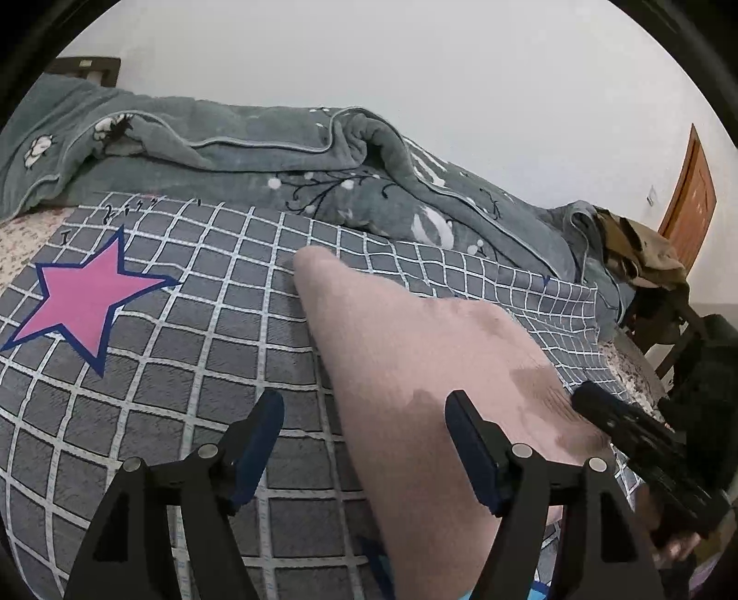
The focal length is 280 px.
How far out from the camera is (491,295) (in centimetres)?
45.8

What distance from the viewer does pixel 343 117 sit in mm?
366

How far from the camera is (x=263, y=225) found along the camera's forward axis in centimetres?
32.0

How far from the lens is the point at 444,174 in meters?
0.524

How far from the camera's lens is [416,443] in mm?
123

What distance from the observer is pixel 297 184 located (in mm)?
376

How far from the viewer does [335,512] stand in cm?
12.4

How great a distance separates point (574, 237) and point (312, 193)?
25.99 inches

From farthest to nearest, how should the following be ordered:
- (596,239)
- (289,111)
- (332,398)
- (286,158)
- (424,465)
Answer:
(596,239) > (289,111) > (286,158) > (332,398) > (424,465)

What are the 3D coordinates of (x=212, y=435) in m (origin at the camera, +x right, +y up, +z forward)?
(-0.084, -0.064, 0.132)

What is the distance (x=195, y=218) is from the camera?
10.59 inches

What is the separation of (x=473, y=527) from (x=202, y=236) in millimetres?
333

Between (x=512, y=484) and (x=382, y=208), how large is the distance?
0.410 metres

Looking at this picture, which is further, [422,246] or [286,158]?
[422,246]

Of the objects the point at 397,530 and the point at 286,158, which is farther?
the point at 286,158

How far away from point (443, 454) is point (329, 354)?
9.6 cm

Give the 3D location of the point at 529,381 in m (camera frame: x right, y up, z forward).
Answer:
(0.128, -0.048, 0.189)
